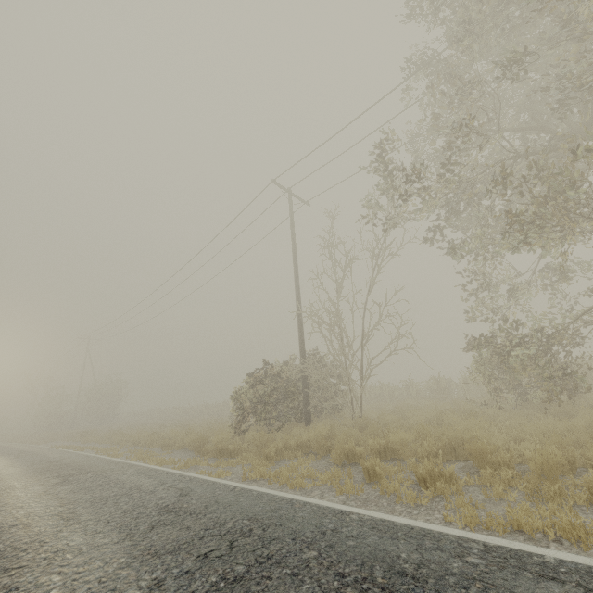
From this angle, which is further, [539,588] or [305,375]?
[305,375]

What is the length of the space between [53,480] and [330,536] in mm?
7954

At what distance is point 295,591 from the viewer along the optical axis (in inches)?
88.0

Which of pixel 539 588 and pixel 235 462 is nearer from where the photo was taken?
pixel 539 588

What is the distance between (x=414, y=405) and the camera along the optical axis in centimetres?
1583

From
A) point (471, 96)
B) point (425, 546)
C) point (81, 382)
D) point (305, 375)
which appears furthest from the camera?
point (81, 382)

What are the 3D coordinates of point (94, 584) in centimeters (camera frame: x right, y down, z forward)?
(-177, 252, 260)

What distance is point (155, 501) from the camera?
4824 millimetres

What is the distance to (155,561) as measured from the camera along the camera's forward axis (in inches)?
114

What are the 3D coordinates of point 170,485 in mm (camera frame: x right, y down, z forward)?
(-2476, 3719, 5848)

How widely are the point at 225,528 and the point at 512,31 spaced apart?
1288 centimetres

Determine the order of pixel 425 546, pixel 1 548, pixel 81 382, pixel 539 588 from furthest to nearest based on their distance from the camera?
1. pixel 81 382
2. pixel 1 548
3. pixel 425 546
4. pixel 539 588

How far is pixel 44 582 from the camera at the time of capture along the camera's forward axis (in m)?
2.72

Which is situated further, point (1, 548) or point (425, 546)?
point (1, 548)

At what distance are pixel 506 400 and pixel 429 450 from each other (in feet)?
29.3

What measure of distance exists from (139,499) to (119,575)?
270 centimetres

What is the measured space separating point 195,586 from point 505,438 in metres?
7.00

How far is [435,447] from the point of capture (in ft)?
20.2

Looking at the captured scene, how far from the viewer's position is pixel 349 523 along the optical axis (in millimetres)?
3361

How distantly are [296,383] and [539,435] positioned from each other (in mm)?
10136

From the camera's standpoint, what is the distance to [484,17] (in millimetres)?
7480
